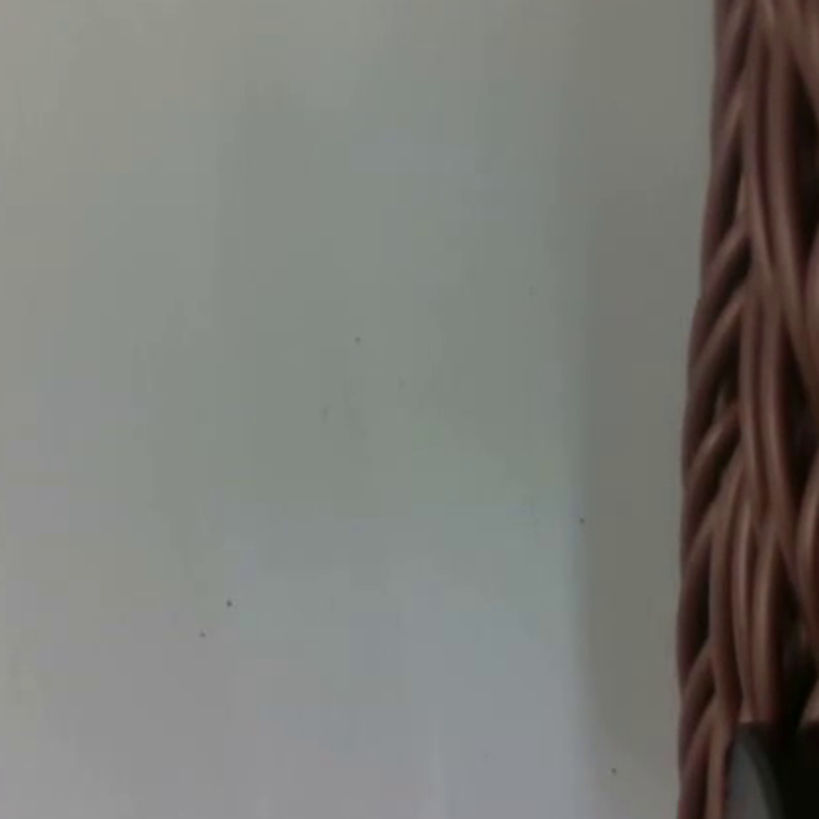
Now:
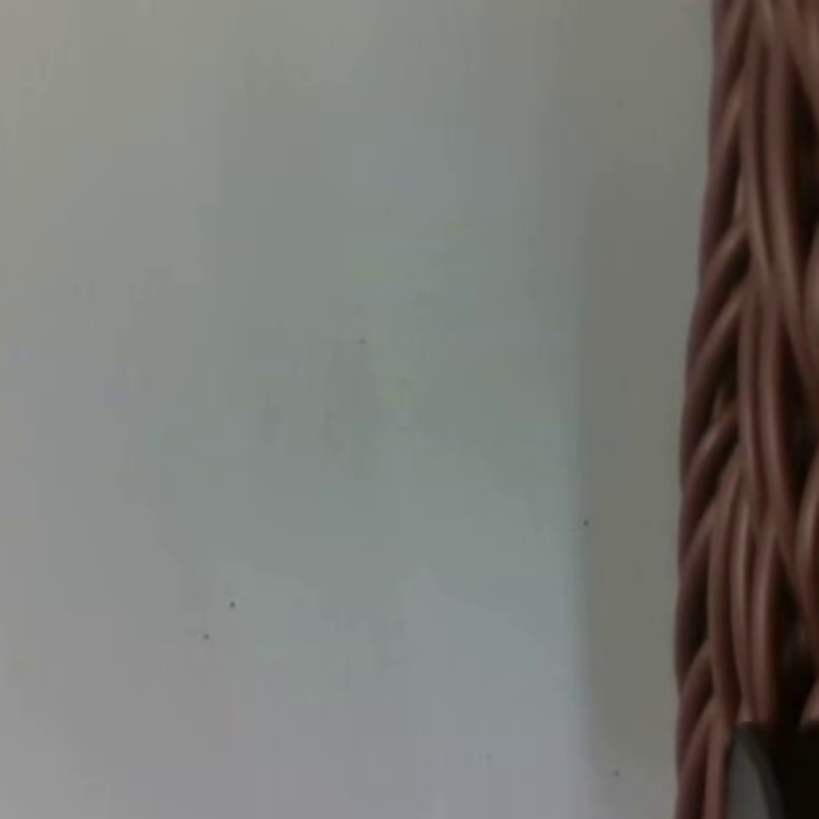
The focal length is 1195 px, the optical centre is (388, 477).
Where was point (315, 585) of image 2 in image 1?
[315, 583]
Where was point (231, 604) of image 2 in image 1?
[231, 603]
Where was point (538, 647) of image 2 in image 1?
[536, 645]
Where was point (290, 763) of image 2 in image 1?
[289, 760]
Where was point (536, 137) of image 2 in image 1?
[534, 138]
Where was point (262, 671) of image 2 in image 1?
[262, 669]
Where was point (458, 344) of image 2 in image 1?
[456, 344]
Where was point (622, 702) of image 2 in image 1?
[620, 700]
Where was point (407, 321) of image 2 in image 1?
[406, 321]
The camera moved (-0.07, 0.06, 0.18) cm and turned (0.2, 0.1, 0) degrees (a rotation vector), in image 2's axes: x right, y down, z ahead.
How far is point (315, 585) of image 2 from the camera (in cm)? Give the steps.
Same point in image 1: (315, 583)
Lens distortion: small
Corrected for the turn = (315, 583) rotated by (-0.2, -0.1, 0) degrees = (313, 587)
Disparity in x = 313 − 315 = -2 px, too small to triangulate
Depth ≈ 25.0 cm
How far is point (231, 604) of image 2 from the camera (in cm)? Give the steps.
Same point in image 1: (231, 603)
Lens distortion: small
Corrected for the turn = (231, 603) rotated by (-0.2, -0.1, 0) degrees = (229, 607)
Disparity in y = 607 − 604 = 3 px, too small to triangulate
Depth ≈ 24.4 cm
